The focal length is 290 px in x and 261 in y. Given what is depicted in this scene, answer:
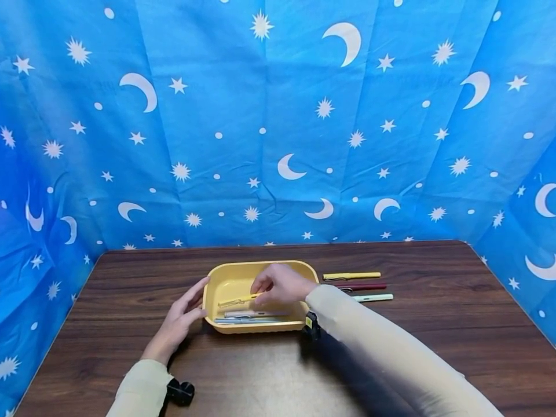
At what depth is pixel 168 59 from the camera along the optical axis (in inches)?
18.36

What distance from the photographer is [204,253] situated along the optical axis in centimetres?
75.5

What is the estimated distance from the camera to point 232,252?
0.773 metres

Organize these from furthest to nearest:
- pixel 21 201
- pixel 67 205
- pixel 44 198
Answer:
pixel 67 205, pixel 44 198, pixel 21 201

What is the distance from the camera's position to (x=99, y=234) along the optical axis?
716 millimetres

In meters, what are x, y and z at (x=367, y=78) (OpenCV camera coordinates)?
(0.165, -0.268, 0.538)

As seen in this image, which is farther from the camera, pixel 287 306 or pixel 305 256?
pixel 305 256

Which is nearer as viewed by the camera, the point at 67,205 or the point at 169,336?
the point at 169,336

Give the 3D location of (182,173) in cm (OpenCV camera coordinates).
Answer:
(-20.7, -8.4, 60.7)

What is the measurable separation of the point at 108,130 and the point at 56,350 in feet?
1.637

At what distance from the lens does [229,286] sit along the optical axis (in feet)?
2.110

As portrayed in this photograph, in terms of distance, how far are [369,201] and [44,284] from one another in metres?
0.706

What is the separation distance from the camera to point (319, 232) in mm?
764

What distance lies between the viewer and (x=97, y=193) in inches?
25.15

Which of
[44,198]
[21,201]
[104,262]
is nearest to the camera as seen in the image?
[21,201]

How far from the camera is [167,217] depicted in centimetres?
69.6

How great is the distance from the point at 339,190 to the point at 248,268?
0.293m

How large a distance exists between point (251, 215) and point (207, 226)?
118 mm

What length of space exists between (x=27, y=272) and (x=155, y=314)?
261mm

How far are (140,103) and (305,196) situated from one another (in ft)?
1.334

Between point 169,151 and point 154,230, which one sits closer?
point 169,151

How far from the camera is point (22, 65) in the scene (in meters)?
0.445

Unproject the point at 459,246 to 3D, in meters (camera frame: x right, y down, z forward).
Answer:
(0.484, 0.114, 0.791)
